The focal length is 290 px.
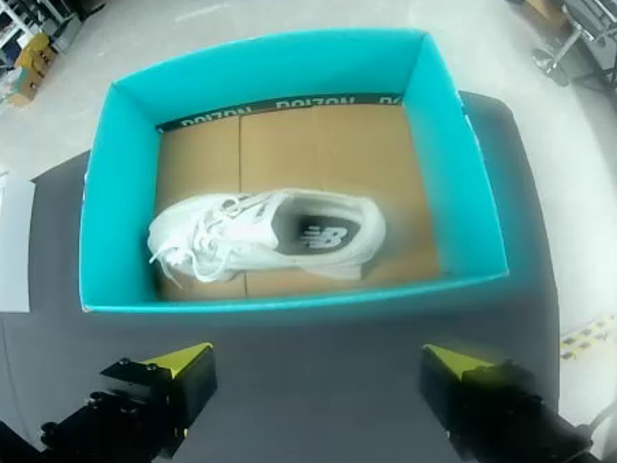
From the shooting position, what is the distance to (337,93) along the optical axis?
382 mm

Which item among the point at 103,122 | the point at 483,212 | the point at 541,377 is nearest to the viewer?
the point at 483,212

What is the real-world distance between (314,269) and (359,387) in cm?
17.2

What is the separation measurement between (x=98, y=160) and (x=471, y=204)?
0.408 meters

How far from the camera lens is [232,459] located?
1.039 feet

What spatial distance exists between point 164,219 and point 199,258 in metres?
0.083

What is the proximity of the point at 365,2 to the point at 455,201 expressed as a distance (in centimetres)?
191.2

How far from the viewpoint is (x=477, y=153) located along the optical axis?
0.228 m

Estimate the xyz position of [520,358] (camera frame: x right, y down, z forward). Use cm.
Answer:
(32.1, 19.0, 31.8)

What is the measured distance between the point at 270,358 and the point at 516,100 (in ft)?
6.001

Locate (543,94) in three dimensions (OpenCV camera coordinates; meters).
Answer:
(1.524, -0.931, 1.256)

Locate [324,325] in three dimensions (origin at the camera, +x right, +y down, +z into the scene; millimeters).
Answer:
(19, 119, 351)

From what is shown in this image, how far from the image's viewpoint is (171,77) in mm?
301

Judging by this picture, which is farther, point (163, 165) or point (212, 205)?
point (163, 165)

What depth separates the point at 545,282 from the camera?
33.8 centimetres

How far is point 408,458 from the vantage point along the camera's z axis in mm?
302

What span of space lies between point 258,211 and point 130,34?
2502 millimetres

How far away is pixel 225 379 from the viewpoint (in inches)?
13.54

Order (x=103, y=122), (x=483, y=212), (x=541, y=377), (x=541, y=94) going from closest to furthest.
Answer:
(x=483, y=212) < (x=103, y=122) < (x=541, y=377) < (x=541, y=94)

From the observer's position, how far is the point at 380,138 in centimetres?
39.2

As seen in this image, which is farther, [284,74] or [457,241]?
[284,74]

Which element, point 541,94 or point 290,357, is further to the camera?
point 541,94

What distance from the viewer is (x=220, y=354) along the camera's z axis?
35.1 cm
